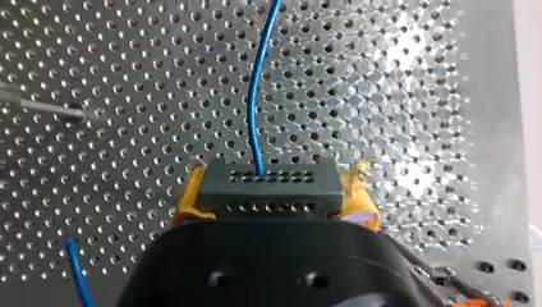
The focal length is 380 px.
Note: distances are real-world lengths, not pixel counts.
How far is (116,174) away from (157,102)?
84 mm

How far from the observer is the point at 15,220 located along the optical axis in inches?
15.67

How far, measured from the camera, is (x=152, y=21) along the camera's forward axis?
382 mm

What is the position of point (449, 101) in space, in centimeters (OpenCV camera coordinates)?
(17.0, -6.0, 37.1)

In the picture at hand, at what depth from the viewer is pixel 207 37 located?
37.7 cm

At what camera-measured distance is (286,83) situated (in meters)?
0.37

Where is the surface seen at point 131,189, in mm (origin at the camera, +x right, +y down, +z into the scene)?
(-143, 26, 391)

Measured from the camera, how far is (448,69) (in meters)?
0.37

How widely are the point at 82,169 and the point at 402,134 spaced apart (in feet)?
1.05

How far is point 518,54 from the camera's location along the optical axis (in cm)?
37.9

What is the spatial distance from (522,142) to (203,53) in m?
0.32

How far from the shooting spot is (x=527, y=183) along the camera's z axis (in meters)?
0.39

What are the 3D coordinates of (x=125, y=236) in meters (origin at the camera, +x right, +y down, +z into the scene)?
(-0.149, 0.073, 0.394)

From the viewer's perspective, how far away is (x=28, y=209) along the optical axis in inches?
15.63

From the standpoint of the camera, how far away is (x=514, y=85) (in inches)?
14.58

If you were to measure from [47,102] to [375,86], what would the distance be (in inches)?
12.83

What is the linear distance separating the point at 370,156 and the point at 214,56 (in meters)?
0.18

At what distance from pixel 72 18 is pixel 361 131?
30.6 cm
